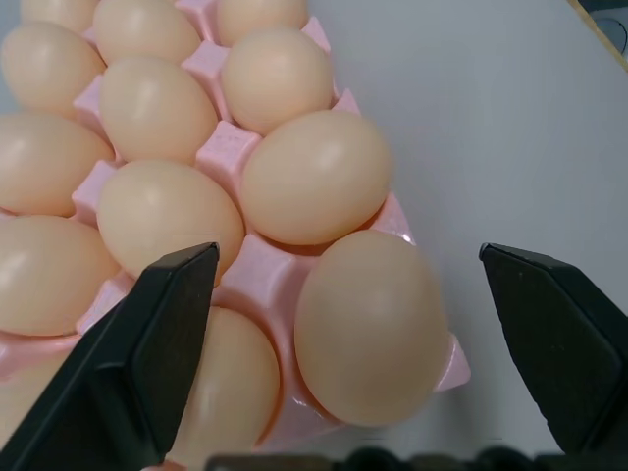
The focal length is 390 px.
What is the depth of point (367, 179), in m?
0.104
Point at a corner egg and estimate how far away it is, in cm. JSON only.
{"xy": [371, 327], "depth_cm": 8.4}
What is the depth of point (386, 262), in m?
0.090
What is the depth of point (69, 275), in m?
0.110
